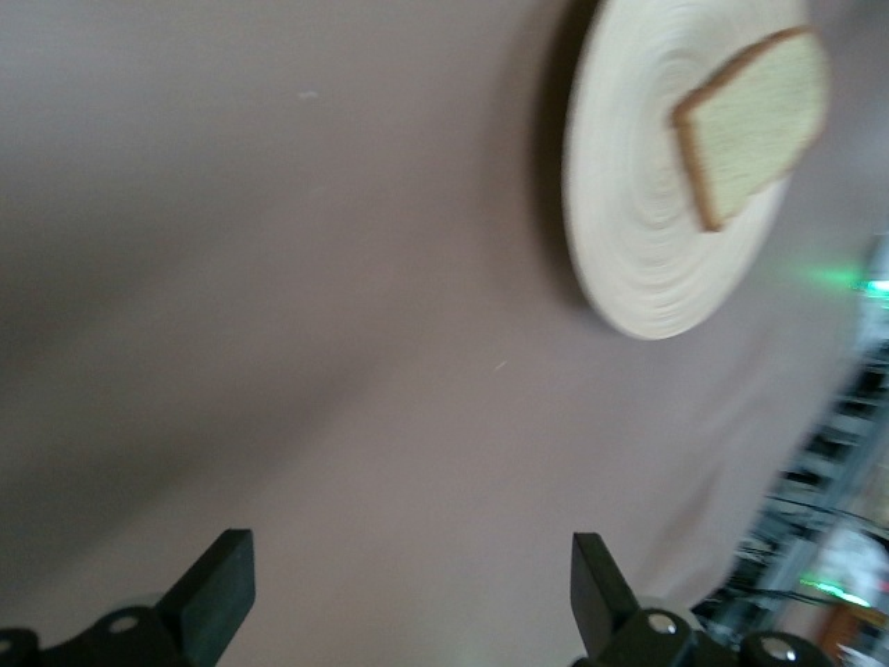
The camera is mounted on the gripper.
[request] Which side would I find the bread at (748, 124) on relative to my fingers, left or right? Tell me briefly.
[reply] The bread at (748, 124) lies to the gripper's right.
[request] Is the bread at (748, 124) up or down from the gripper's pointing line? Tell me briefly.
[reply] Move up.
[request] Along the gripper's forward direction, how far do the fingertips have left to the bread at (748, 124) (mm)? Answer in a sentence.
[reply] The approach-axis offset between the TCP and the bread at (748, 124) is 284 mm.
